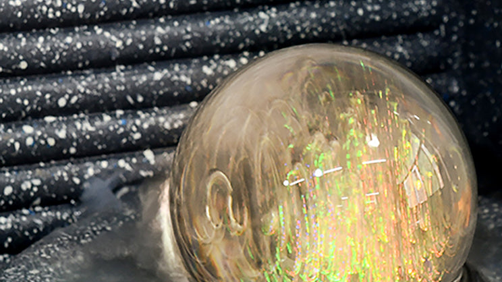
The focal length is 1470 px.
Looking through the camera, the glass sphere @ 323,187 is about 18.7 inches away.
